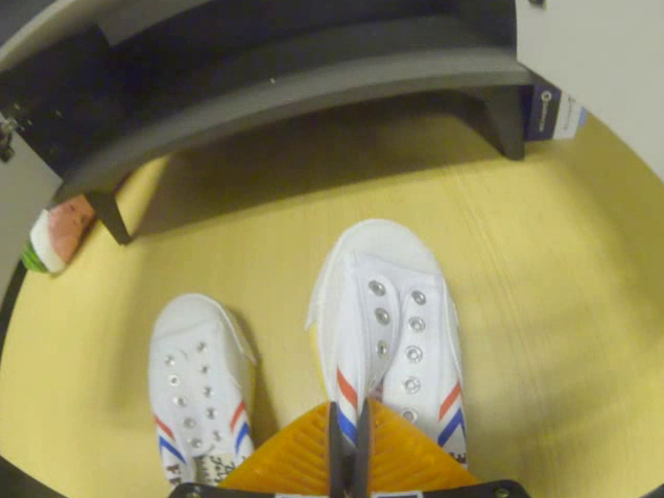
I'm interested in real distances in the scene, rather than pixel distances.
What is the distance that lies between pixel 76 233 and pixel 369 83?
1.423ft

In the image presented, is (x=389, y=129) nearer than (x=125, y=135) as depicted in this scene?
No

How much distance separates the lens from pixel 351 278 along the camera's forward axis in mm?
159

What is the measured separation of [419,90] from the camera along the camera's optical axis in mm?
214

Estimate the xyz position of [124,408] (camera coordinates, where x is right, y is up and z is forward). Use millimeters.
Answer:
(-193, -161, 230)

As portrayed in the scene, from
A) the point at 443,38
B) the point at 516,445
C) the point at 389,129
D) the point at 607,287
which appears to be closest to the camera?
the point at 516,445

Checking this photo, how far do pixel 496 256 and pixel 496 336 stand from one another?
7.6 centimetres

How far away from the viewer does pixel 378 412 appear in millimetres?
124

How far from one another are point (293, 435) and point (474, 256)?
20.5 cm

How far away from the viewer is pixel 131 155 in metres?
0.243

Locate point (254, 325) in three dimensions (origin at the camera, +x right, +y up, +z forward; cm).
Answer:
(-6.3, -6.8, 25.6)

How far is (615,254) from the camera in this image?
21.6cm

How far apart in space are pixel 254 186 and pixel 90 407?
32.7 cm

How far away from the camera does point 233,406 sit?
0.172 metres

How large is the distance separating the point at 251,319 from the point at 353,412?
0.154 m

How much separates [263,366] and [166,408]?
0.271 ft

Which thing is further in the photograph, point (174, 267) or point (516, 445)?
point (174, 267)

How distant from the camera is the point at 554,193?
0.269 m

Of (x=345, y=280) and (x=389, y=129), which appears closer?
(x=345, y=280)

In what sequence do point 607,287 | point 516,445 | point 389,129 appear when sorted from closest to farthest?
point 516,445 → point 607,287 → point 389,129

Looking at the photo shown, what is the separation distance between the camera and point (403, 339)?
15.7cm

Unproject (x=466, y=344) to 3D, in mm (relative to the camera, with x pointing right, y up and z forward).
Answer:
(93, -74, 210)

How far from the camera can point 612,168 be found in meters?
0.272
